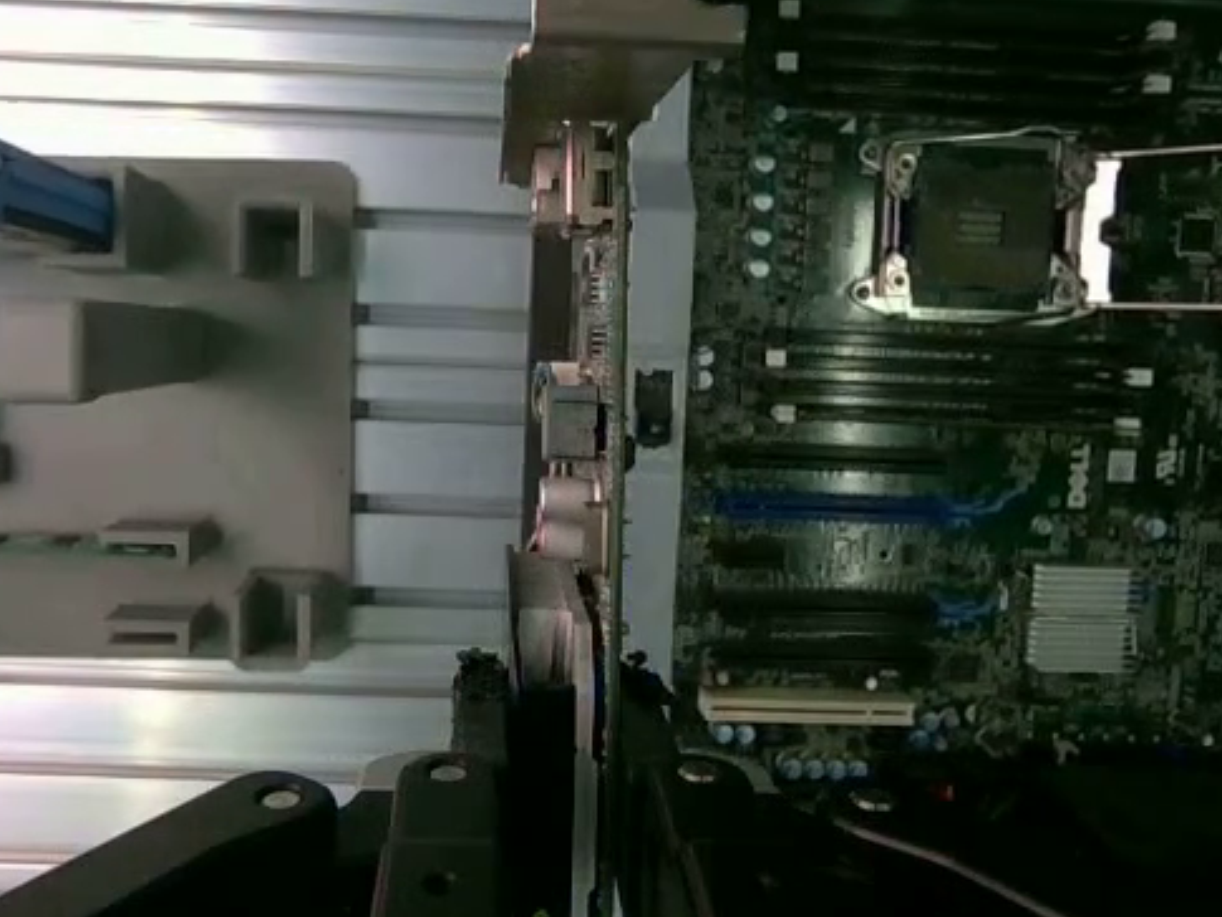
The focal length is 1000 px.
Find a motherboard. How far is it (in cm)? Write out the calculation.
Position in the image: (1001, 447)
Edges: (989, 755), (1013, 7)
Size in the image = sqrt((1013 - 989)^2 + (755 - 7)^2) = 748 px
Actual size: about 30.4 cm
Distance = focal length * actual size / size in the image = 1000 * 30.4 / 748 = 40.6 cm
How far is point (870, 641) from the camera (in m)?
0.408
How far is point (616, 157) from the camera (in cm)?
13.4
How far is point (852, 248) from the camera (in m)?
0.398
